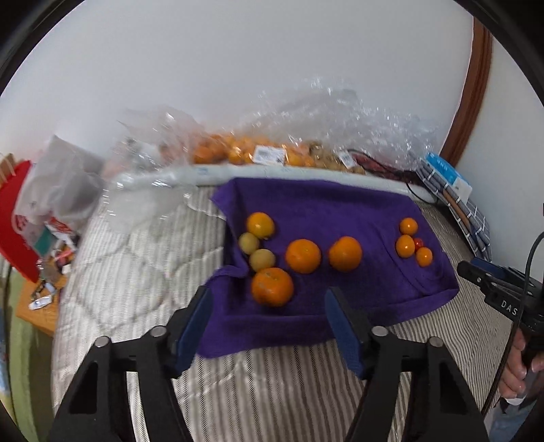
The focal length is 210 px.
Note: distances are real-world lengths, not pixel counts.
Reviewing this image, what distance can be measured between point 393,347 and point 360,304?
0.174 metres

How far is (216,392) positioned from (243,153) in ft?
1.226

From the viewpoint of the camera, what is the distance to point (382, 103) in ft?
1.278

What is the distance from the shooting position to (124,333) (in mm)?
168

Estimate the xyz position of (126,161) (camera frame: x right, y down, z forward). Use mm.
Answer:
(-201, -105, 232)

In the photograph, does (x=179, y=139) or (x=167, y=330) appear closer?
(x=167, y=330)

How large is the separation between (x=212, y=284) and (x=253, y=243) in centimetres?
7.4

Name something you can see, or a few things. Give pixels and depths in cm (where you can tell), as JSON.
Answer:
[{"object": "red paper bag", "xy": [10, 232]}, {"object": "small red fruit", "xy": [418, 242], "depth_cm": 27.4}, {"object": "purple towel", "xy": [340, 203], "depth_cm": 32.5}]

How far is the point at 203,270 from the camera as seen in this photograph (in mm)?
235

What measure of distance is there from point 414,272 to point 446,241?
0.183 meters

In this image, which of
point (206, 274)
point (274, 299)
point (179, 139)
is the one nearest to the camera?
point (274, 299)

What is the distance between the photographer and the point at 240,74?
32.1 cm

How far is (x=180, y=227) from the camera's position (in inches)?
10.68

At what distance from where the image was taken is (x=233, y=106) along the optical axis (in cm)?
36.7

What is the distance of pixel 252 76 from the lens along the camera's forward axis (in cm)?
32.7

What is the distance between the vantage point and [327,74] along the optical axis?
33.7 cm

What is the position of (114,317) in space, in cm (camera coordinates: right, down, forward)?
(-17.5, 9.2, 17.6)

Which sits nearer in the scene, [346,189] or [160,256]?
[160,256]
